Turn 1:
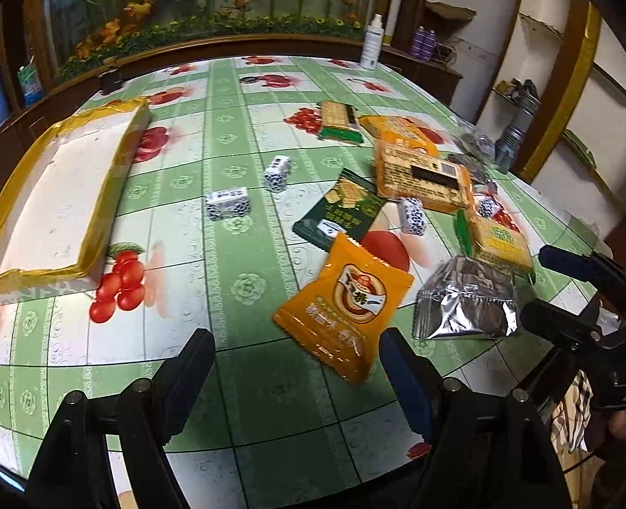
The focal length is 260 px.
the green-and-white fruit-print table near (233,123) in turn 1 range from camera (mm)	292
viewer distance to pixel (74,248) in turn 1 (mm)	159
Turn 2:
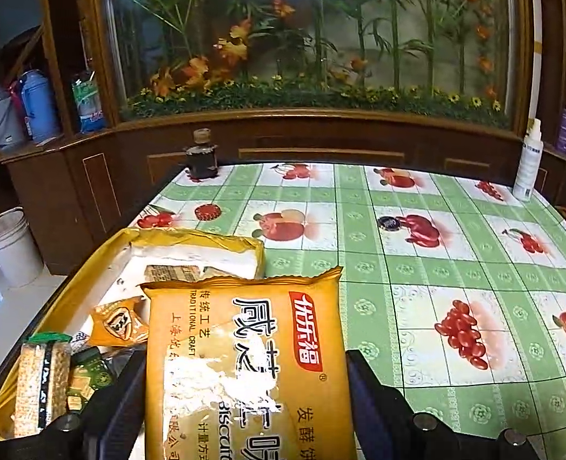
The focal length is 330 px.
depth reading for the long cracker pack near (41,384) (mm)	186
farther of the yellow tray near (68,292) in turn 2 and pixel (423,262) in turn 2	pixel (423,262) in turn 2
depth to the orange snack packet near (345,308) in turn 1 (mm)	156
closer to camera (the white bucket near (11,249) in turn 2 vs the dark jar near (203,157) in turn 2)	dark jar
